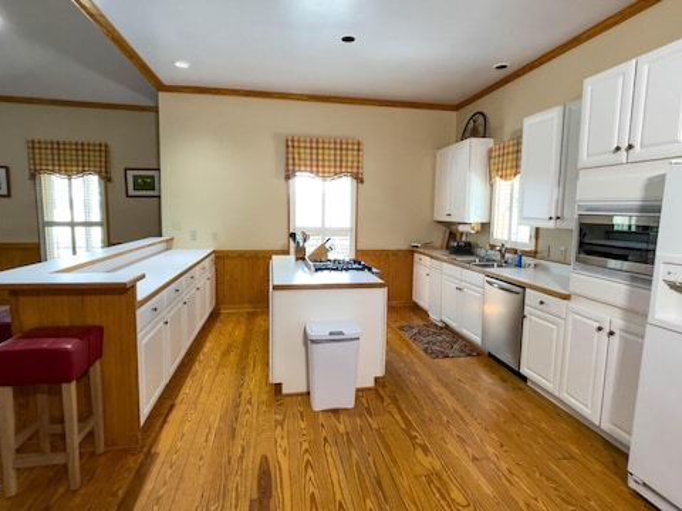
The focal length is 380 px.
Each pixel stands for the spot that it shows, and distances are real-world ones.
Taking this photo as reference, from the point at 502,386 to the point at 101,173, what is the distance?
5666 mm

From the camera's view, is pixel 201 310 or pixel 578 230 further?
pixel 201 310

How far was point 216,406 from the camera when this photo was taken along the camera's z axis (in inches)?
103

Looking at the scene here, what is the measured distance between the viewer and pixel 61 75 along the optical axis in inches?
178

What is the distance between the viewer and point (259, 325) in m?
4.42

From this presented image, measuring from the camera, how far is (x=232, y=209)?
4.87 meters

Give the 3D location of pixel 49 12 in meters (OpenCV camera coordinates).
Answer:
(-2.46, -2.05, 3.19)

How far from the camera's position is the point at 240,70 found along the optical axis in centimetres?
404

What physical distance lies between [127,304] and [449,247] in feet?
13.1

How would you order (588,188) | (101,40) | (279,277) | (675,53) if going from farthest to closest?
1. (101,40)
2. (279,277)
3. (588,188)
4. (675,53)

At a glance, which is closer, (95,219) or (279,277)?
(279,277)

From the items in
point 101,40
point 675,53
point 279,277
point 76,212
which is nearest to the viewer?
point 675,53

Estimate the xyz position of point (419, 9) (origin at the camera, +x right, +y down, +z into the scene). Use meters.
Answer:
(0.58, -1.80, 2.75)

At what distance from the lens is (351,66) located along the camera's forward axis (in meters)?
3.86

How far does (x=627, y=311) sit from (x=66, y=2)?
453 centimetres

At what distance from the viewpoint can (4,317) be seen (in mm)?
2147

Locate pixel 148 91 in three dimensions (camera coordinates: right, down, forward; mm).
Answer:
(-2566, -2189, 5051)

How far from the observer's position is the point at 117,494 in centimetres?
180

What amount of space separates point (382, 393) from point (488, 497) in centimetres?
110

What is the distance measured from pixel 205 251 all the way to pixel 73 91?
9.34ft

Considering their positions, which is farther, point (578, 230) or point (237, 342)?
point (237, 342)

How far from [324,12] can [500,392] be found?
316cm

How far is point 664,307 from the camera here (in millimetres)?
1726
